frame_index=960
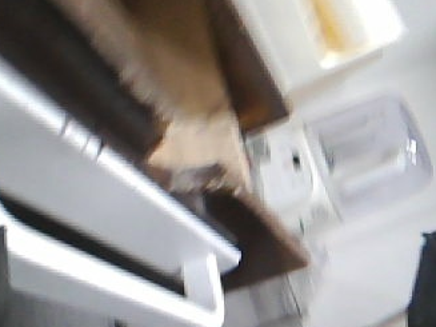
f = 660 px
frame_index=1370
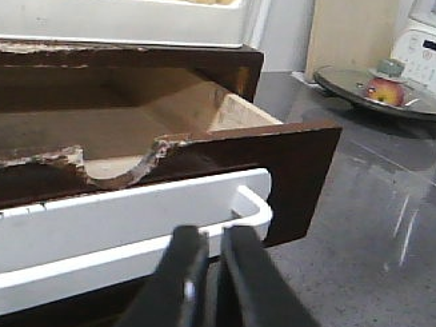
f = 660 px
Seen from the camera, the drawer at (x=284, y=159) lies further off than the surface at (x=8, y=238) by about 0.111m.
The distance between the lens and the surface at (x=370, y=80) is 1.201m.
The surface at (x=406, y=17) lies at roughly 1.454m from the camera.
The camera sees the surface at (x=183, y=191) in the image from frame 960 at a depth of 0.234m.
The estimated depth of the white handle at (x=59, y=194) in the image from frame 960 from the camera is 0.199m.
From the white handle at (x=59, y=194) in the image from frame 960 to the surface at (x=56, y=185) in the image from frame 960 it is 0.005m.
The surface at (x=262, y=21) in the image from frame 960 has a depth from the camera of 0.309m.
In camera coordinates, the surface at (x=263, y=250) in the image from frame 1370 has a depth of 0.101m.
